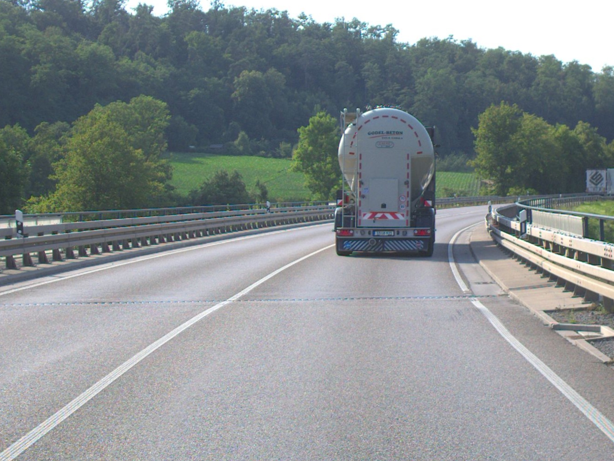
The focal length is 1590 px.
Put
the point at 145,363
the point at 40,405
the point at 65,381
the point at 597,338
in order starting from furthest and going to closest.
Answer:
the point at 597,338 > the point at 145,363 > the point at 65,381 > the point at 40,405

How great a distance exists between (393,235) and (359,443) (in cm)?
3012

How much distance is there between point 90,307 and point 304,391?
897cm

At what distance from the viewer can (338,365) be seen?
45.7 ft

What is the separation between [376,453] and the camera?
9257 mm

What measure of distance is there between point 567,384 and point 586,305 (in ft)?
26.3

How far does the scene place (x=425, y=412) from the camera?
1106 centimetres

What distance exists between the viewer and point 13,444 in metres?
9.53

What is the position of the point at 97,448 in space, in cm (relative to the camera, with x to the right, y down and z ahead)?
(-124, 128, 945)

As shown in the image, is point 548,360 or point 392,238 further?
point 392,238

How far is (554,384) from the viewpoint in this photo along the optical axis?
12.7 m

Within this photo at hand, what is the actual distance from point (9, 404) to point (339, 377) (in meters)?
2.88

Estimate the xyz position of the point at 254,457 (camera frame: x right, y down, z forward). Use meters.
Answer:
(-0.30, 1.29, 9.16)

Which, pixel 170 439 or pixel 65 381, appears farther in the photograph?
pixel 65 381

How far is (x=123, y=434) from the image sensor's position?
9.95 m

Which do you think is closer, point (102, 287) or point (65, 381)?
point (65, 381)

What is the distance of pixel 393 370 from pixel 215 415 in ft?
9.72

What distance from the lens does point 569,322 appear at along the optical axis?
61.1ft

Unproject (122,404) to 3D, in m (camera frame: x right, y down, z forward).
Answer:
(-1.31, 1.23, 11.38)

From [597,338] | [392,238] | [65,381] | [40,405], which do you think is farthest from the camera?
[392,238]

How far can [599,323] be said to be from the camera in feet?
60.5

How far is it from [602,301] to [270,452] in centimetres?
1243

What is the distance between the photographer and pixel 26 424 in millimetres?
10355
